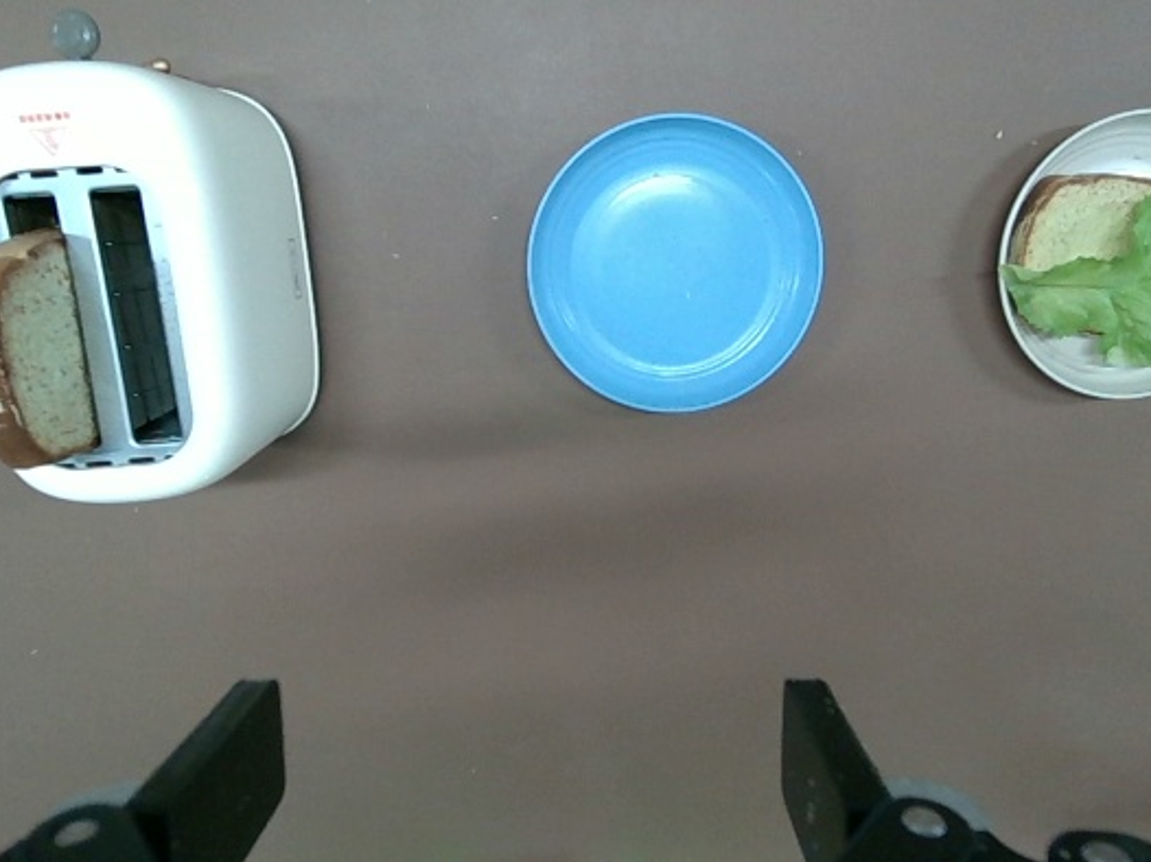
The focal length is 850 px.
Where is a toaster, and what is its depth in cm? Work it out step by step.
Location: (160, 171)
Opposite edges: (101, 63), (163, 498)
Apparent size = √((163 - 101)² + (498 - 63)²) = 439 px
True size ≈ 21.8 cm
Depth = focal length · true size / apparent size = 850 · 21.8 / 439 = 42.2 cm
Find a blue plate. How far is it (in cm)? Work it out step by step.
Location: (677, 252)
Opposite edges: (675, 114), (675, 410)
Apparent size = 410 - 114 = 296 px
True size ≈ 19.8 cm
Depth = focal length · true size / apparent size = 850 · 19.8 / 296 = 56.9 cm
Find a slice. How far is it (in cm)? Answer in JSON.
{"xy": [16, 324], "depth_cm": 37.3}
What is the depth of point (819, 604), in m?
0.644
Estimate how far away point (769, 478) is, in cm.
62.3
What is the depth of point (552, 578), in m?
0.631
